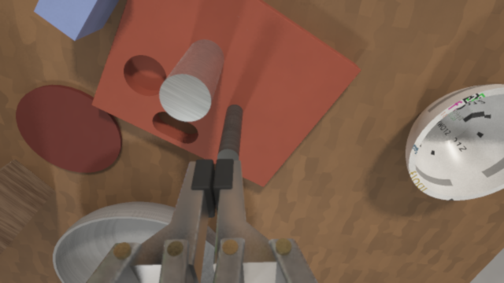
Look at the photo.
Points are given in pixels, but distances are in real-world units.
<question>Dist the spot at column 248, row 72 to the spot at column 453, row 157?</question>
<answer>0.187 m.</answer>
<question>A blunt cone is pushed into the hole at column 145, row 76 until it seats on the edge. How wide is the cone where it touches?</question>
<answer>0.031 m.</answer>
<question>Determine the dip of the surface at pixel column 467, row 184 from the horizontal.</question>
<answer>72 degrees.</answer>
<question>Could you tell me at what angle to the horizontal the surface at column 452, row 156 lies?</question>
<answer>50 degrees.</answer>
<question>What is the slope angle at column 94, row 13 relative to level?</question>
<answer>89 degrees.</answer>
